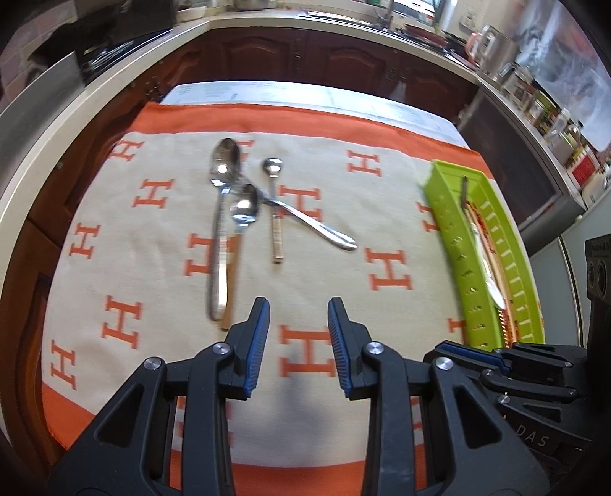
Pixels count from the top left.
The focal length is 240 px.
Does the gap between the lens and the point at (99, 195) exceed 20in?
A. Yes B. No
B
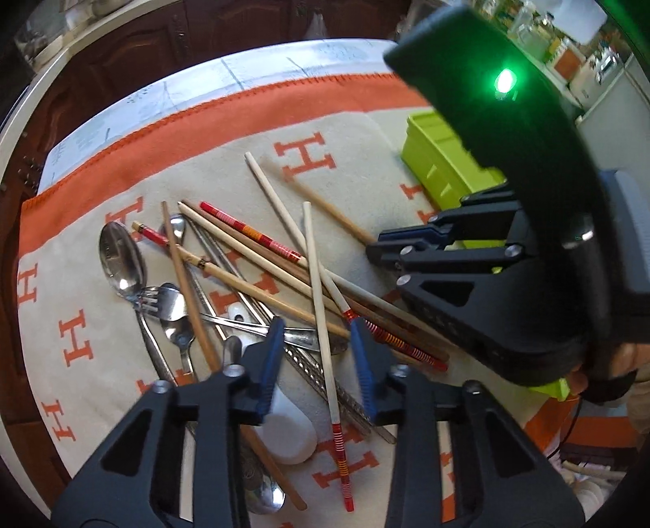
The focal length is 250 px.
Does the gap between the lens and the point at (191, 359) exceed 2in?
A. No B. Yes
B
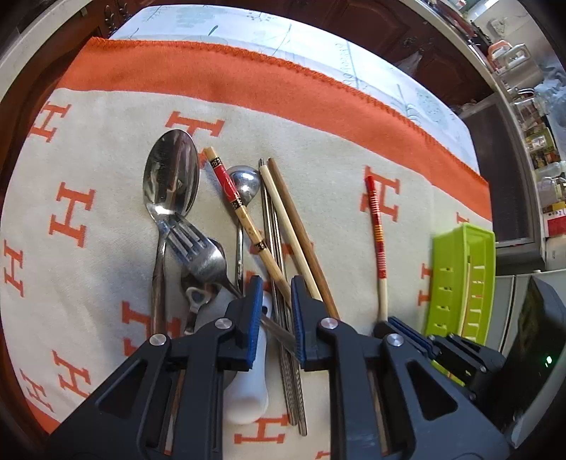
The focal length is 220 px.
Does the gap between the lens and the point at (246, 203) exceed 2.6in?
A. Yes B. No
A
